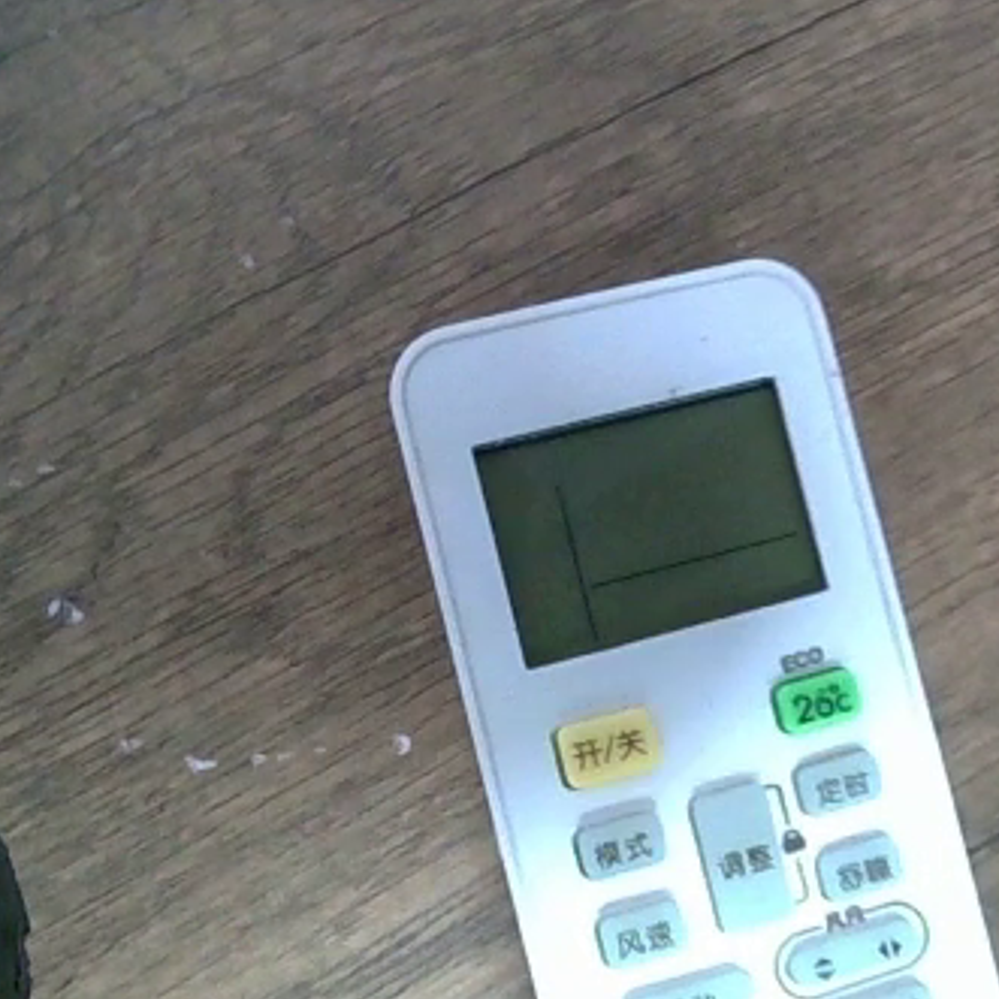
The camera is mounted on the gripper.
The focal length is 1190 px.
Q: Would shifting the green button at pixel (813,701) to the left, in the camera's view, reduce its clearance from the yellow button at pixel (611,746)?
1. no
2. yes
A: 2.
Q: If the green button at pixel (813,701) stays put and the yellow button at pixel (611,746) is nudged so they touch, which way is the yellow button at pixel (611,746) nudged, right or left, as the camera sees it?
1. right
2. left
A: 1.
